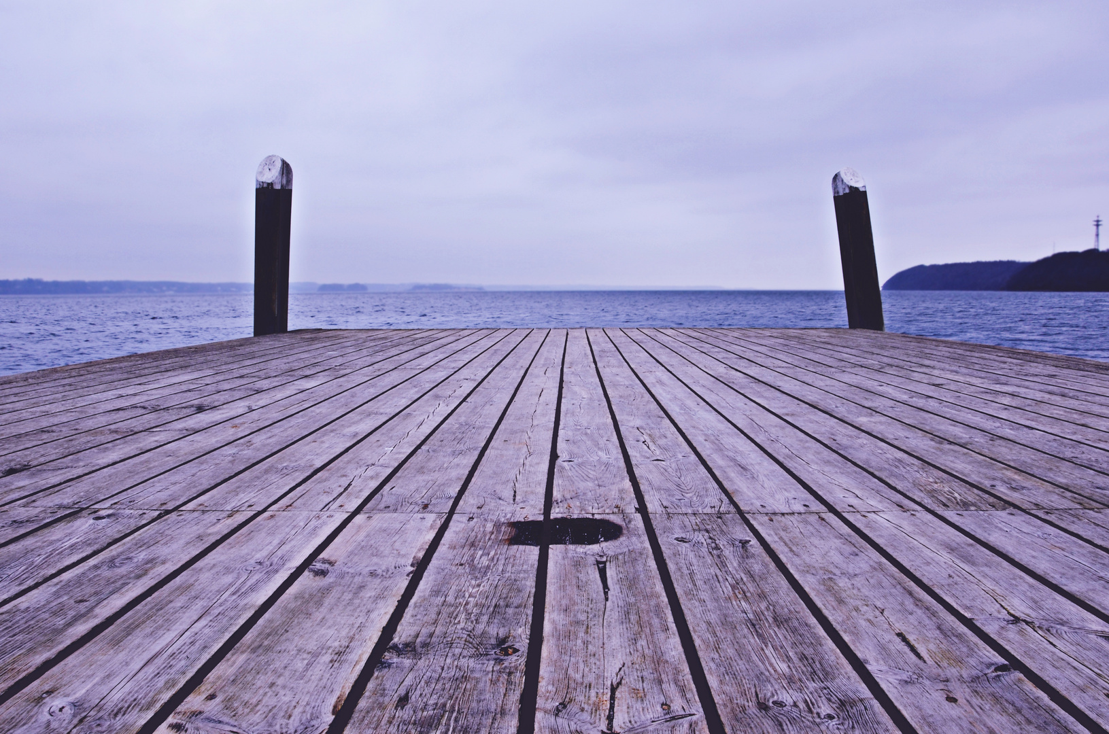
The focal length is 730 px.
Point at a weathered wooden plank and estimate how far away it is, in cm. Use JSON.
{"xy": [876, 428], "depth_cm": 235.3}
